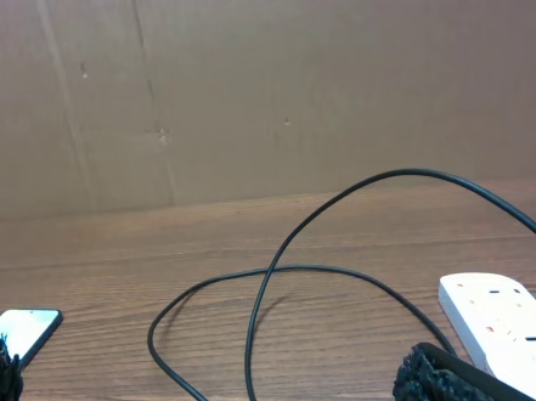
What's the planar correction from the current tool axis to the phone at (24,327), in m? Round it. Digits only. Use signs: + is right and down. [-0.20, +0.20]
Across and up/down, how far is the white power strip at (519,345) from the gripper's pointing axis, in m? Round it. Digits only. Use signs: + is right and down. [+0.21, +0.13]
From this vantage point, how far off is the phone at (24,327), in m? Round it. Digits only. 0.41
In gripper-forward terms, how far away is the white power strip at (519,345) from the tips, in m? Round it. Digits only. 0.14
